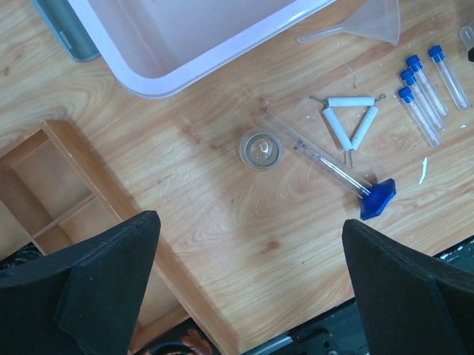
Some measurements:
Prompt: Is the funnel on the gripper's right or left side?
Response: right

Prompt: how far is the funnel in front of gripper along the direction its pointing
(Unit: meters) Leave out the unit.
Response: 0.280

